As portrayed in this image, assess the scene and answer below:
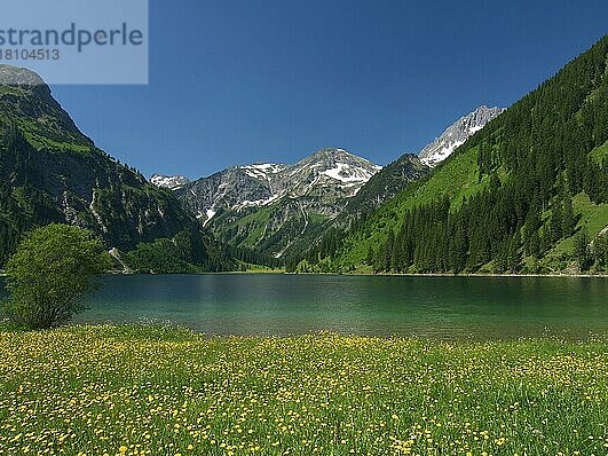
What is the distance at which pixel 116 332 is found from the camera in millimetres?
40154

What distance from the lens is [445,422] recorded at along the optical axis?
10.9m

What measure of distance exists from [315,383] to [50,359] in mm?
13331

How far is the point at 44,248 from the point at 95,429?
37.1 metres

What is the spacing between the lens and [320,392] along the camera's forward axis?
14.2 m

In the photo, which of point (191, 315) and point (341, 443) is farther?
point (191, 315)

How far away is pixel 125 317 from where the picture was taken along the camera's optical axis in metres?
62.3

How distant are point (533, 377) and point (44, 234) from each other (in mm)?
43887

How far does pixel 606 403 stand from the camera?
494 inches

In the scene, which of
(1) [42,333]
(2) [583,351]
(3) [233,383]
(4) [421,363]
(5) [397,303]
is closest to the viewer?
(3) [233,383]

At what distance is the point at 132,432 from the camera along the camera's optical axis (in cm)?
1037

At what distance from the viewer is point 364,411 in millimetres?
12113

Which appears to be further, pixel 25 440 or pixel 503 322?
pixel 503 322

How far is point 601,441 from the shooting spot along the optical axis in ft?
31.4

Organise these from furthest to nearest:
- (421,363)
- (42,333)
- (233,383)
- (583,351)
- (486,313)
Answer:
(486,313) > (42,333) > (583,351) > (421,363) > (233,383)

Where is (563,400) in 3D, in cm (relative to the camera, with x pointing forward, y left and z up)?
(1309, -768, -509)

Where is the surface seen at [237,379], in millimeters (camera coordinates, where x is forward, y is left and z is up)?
(16828, 2447, -5622)

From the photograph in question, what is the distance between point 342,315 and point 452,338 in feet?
75.8

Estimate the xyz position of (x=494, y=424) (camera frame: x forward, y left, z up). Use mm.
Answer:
(10898, -4652, -4806)

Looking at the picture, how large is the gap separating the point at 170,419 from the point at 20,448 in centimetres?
320

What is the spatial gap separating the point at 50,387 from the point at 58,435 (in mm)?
5734

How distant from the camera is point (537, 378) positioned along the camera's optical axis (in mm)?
16058
